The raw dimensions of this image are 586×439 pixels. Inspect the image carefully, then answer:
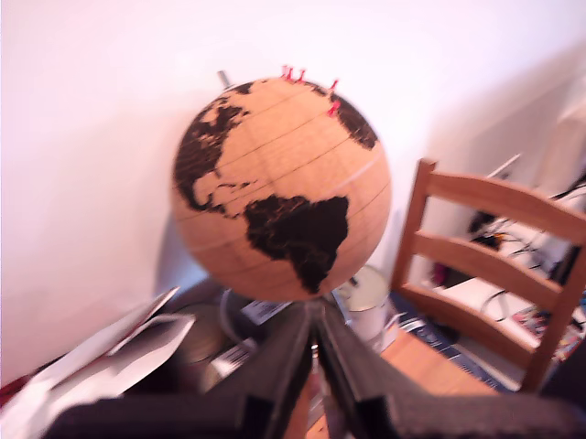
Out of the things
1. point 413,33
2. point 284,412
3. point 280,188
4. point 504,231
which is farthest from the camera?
point 504,231

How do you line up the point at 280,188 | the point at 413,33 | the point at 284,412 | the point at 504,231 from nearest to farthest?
1. the point at 284,412
2. the point at 280,188
3. the point at 413,33
4. the point at 504,231

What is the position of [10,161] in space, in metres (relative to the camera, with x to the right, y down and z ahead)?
(-0.264, -0.053, 0.385)

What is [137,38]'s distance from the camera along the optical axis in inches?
16.16

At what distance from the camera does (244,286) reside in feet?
1.29

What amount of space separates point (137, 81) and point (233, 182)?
0.17m

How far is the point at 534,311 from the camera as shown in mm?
1136

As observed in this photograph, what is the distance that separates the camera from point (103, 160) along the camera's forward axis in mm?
440

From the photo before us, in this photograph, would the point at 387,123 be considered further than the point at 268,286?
Yes

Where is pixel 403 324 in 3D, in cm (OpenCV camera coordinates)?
(19.9, 19.7, 77.4)

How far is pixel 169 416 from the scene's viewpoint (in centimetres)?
5.5

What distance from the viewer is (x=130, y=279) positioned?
1.718 ft

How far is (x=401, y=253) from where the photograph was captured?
881 millimetres

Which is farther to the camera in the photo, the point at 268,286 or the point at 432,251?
the point at 432,251

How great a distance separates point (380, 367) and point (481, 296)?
1.23 metres

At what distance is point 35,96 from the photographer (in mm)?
375

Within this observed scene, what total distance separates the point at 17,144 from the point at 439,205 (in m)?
0.90

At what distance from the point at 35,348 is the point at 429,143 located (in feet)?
2.49

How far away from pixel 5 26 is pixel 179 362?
0.37 m

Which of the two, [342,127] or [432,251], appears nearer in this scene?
[342,127]

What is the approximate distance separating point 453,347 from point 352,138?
1.752 feet

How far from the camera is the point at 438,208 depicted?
104.8 centimetres

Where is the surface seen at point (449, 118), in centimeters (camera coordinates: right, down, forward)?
(31.8, -20.9, 86.8)
